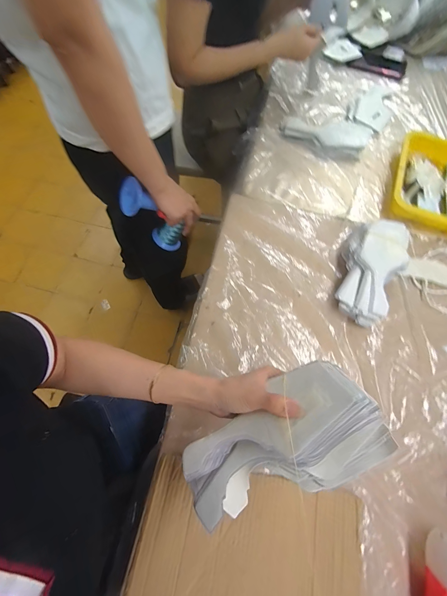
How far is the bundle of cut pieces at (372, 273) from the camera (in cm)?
49.4
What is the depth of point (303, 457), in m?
0.249
